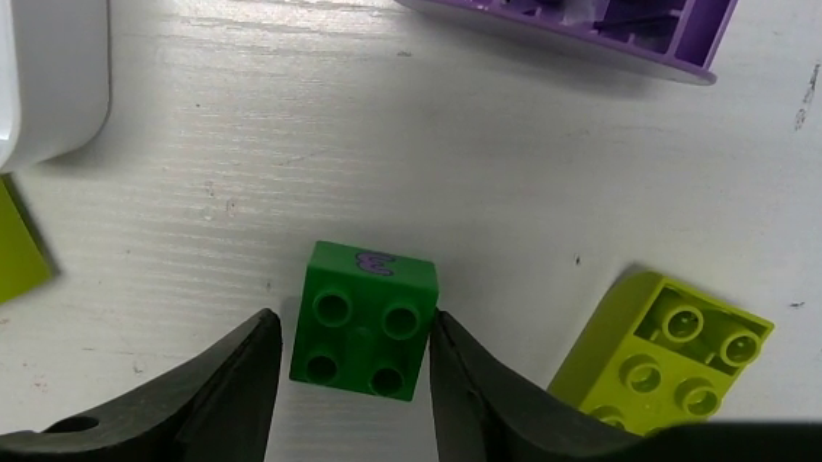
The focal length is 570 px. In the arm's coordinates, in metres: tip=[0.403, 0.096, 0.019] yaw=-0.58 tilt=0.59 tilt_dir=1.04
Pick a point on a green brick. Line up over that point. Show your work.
Green brick: at (369, 302)
Spot straight below the gripper: (354, 324)
Gap right in the picture ≈ 0.005 m
Gap up in the picture ≈ 0.011 m
Picture right, in the arm's axes = (cos(yaw), sin(yaw)) = (cos(-0.58), sin(-0.58)) = (0.836, -0.548)
Picture up, in the arm's axes = (-sin(yaw), cos(yaw)) = (0.548, 0.836)
Move = gap right · picture right + gap up · picture up = 0.005 · (0.836, -0.548) + 0.011 · (0.548, 0.836) = (0.010, 0.006) m
Goal = tip + move = (0.403, 0.096) + (0.010, 0.006) = (0.413, 0.102) m
Distance to move = √(0.010² + 0.006²) = 0.012 m
Lined up already (within 0.02 m)? 0.012 < 0.02, so yes
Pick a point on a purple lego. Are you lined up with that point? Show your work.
Purple lego: at (649, 21)
Spot straight below the gripper: (354, 324)
Gap right in the picture ≈ 0.053 m
Gap up in the picture ≈ 0.072 m
Picture right, in the arm's axes = (cos(yaw), sin(yaw)) = (cos(-0.58), sin(-0.58)) = (0.836, -0.548)
Picture up, in the arm's axes = (-sin(yaw), cos(yaw)) = (0.548, 0.836)
Move = gap right · picture right + gap up · picture up = 0.053 · (0.836, -0.548) + 0.072 · (0.548, 0.836) = (0.084, 0.031) m
Goal = tip + move = (0.403, 0.096) + (0.084, 0.031) = (0.487, 0.127) m
Distance to move = √(0.084² + 0.031²) = 0.090 m
Lined up (within 0.02 m)? 0.090 ≥ 0.02, so no
